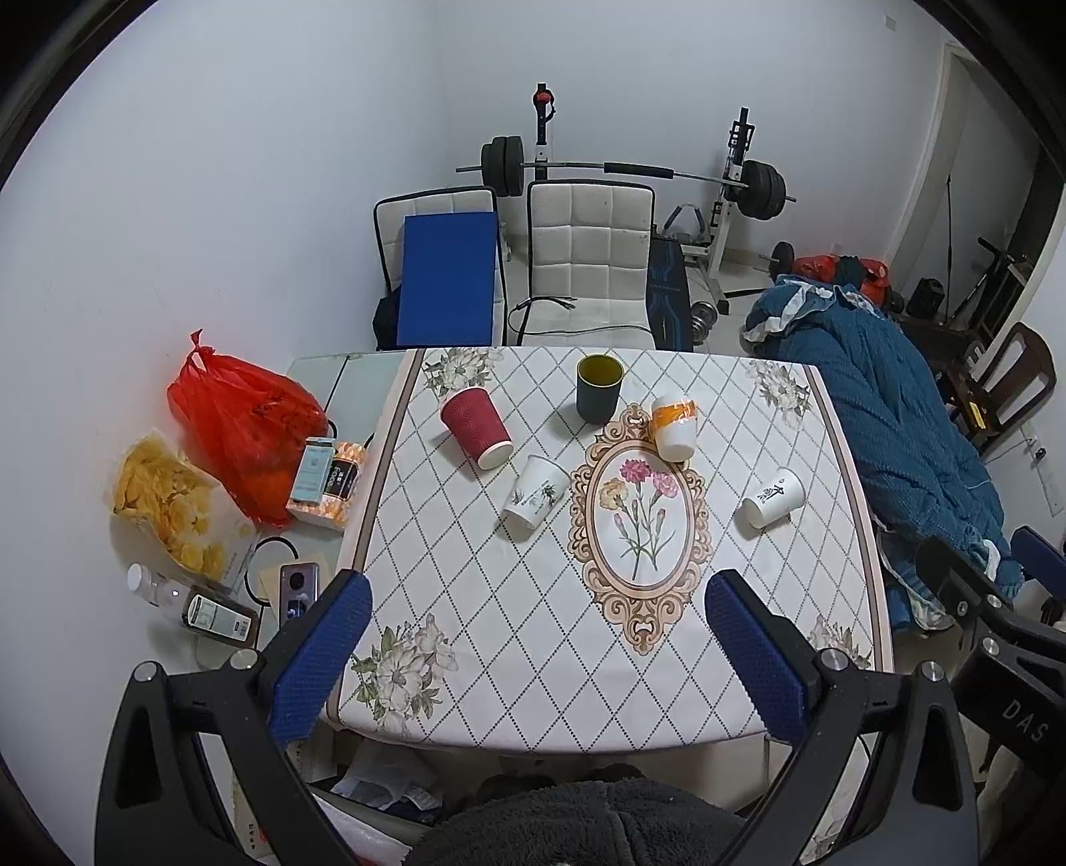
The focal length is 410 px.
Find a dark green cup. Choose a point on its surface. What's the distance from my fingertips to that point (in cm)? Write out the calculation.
Where the fingertips would meet: at (535, 558), depth: about 13.1 cm
Dark green cup: at (597, 388), depth: about 60.7 cm
Ahead = object depth - fingertip depth = 60.7 - 13.1 = 47.6 cm
Right of the fingertips: about 9.4 cm
Down from the fingertips: about -13.0 cm
Distance = sqrt(ahead^2 + right^2 + down^2) = sqrt(47.6^2 + 9.4^2 + (-13.0)^2) = 50.2 cm
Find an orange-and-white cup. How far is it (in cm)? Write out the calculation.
Location: (673, 426)
Edges: (672, 462), (674, 400)
Size in the image = sqrt((674 - 672)^2 + (462 - 400)^2) = 62 px
True size: about 9.8 cm
Depth = focal length * true size / size in the image = 410 * 9.8 / 62 = 64.8 cm
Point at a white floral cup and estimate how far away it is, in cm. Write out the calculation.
Location: (536, 491)
Edges: (515, 485), (553, 506)
Size in the image = sqrt((553 - 515)^2 + (506 - 485)^2) = 43 px
True size: about 6.1 cm
Depth = focal length * true size / size in the image = 410 * 6.1 / 43 = 58.2 cm
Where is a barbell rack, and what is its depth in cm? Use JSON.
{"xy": [633, 170], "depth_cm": 159.8}
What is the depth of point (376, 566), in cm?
56.7
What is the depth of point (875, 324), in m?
1.34
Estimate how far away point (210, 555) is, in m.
0.48
